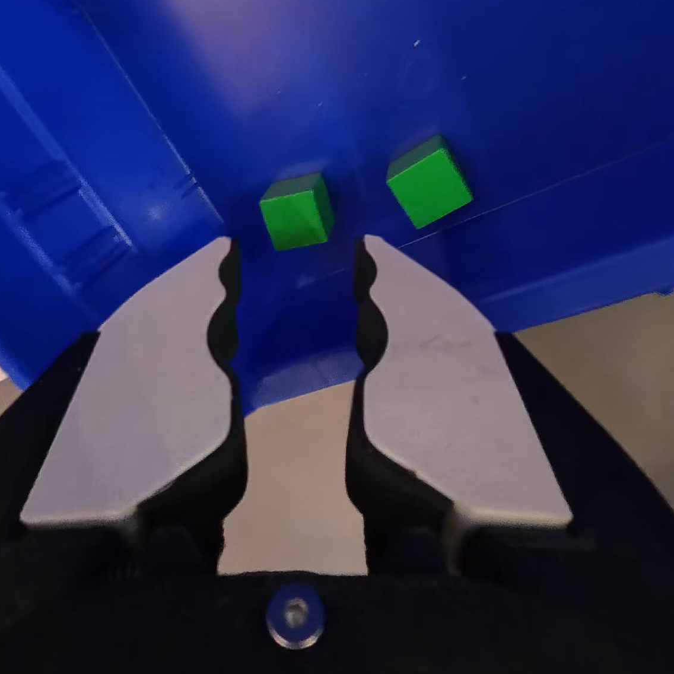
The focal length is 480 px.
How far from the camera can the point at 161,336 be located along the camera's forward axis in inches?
3.51

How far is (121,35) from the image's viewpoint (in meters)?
0.151

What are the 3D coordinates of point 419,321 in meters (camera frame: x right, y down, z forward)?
(0.016, -0.004, 0.097)

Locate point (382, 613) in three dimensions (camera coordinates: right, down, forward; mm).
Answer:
(4, 28, 53)

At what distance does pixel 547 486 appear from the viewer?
0.232 feet

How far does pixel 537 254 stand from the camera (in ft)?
0.473

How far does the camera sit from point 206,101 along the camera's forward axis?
16.1cm

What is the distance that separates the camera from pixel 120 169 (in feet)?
0.494

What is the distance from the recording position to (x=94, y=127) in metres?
0.143

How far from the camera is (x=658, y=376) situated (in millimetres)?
207

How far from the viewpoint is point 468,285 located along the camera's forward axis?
0.150 meters
